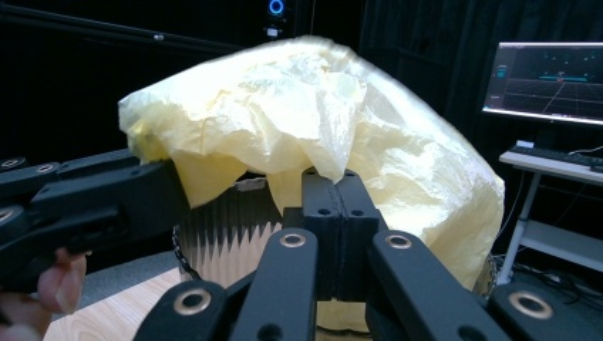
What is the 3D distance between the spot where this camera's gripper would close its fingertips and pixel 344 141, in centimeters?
2.7

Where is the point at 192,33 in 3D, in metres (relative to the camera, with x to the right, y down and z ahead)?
(-0.389, -0.494, 1.107)

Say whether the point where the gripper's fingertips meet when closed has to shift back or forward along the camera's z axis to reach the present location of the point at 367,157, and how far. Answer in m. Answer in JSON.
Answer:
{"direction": "forward", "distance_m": 0.037}

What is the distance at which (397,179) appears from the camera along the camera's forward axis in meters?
0.14

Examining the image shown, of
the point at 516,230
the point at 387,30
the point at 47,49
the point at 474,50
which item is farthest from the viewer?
the point at 387,30

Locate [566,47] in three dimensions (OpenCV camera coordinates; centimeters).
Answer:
(118.7, -55.0, 137.0)

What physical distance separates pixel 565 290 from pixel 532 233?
15.02 inches

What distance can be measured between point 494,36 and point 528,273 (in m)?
1.36

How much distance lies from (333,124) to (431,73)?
1.80 metres

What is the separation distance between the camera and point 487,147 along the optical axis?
6.015ft

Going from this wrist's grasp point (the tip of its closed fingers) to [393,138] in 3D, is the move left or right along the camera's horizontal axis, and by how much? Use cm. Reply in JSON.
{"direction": "right", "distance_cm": 3.7}

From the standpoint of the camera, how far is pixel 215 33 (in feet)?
3.84

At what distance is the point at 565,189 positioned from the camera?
1.53 m

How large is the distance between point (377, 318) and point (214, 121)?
0.282ft

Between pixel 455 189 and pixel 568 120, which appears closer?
pixel 455 189

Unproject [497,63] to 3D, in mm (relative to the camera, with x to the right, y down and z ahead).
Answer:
(984, -539, 1538)

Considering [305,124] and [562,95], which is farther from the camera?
[562,95]

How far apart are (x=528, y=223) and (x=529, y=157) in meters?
0.46

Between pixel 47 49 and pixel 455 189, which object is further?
pixel 47 49

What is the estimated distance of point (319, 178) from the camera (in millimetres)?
118

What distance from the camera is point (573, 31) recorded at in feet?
4.97

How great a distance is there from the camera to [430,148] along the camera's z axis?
153mm

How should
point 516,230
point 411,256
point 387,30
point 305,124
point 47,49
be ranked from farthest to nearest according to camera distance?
point 387,30 > point 516,230 > point 47,49 > point 305,124 > point 411,256

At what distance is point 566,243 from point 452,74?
1096mm

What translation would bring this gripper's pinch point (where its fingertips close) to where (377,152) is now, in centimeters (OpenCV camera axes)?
(2.9, -1.5, 3.9)

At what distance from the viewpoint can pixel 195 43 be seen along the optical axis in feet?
3.60

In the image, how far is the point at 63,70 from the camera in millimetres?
861
